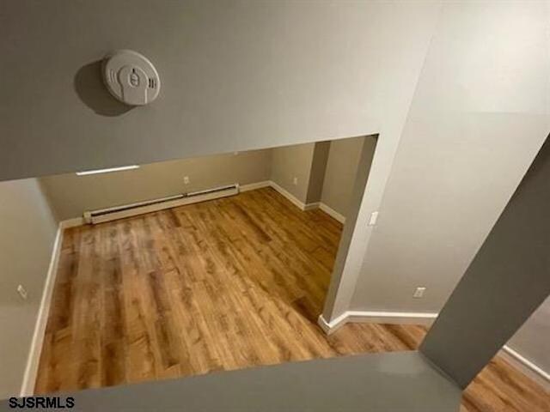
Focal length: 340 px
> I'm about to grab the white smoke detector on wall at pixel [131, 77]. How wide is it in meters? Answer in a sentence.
That'd be about 0.135 metres.
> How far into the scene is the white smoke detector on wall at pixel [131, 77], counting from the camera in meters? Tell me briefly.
Roughly 0.699 metres.
